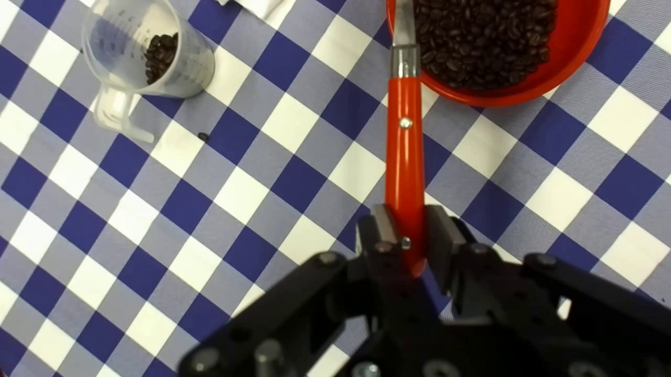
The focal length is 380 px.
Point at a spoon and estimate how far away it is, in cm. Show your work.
Pixel: (405, 162)
Opposite edges: (386, 138), (422, 138)
Size in the image = 422 - 386 = 36 px
Real size ≈ 1.6 cm
Distance = focal length × real size / size in the image = 380 × 1.6 / 36 = 16.9 cm
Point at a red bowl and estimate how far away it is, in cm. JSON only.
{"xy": [579, 39], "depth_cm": 29.8}
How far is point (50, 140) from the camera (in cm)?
40.6
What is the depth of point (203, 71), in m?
0.349
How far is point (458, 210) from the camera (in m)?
0.357
